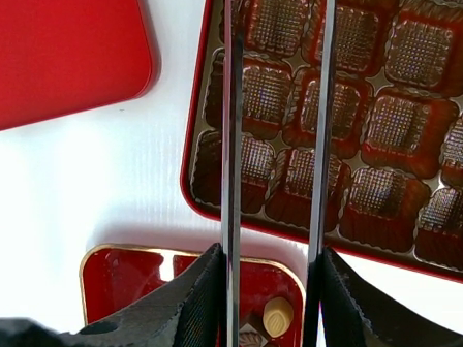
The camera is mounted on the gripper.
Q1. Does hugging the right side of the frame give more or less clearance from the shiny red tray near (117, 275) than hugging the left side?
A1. more

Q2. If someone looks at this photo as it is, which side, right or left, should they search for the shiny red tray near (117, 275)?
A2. left

